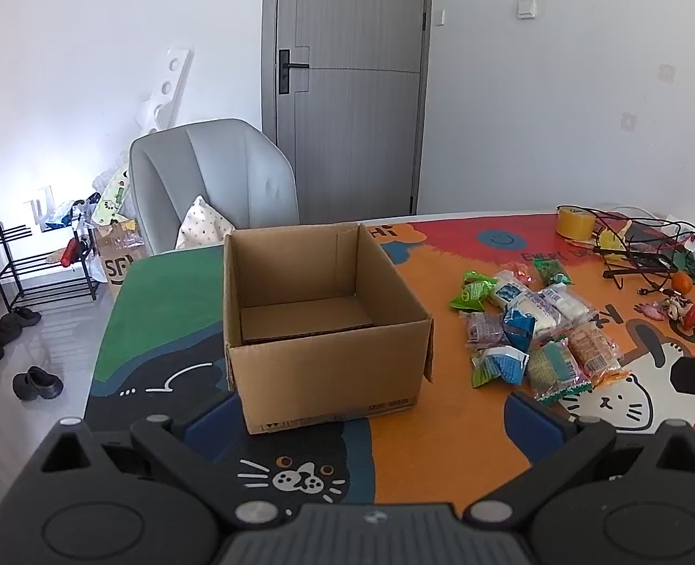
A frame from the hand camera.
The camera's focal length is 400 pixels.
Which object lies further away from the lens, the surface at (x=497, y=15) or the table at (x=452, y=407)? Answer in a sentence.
From the camera's viewpoint, the farther of the surface at (x=497, y=15) and the table at (x=452, y=407) is the surface at (x=497, y=15).
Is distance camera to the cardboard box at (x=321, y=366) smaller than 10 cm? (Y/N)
N
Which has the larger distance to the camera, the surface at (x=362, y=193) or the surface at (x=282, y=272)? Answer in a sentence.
Between the surface at (x=362, y=193) and the surface at (x=282, y=272), the one lying at greater depth is the surface at (x=362, y=193).
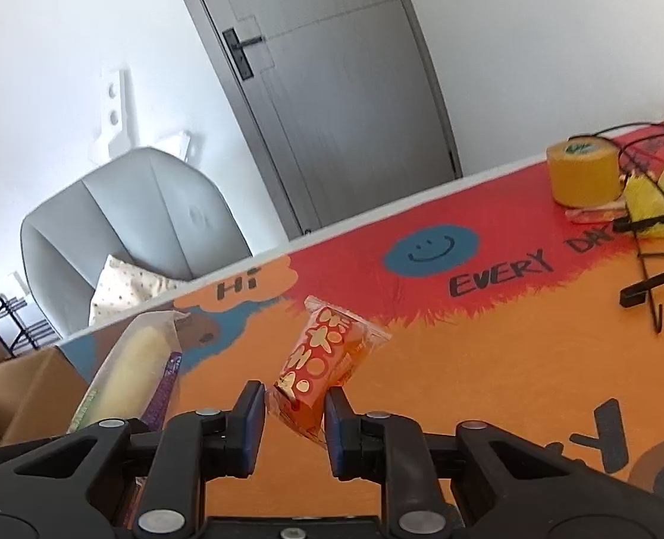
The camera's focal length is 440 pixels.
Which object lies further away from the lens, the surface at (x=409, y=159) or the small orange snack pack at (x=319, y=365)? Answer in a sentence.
From the camera's viewpoint, the farther of the surface at (x=409, y=159) and the small orange snack pack at (x=319, y=365) is the surface at (x=409, y=159).
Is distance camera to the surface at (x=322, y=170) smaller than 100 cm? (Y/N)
N
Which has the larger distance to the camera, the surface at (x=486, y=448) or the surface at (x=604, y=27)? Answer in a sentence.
Between the surface at (x=486, y=448) and the surface at (x=604, y=27), the one lying at greater depth is the surface at (x=604, y=27).
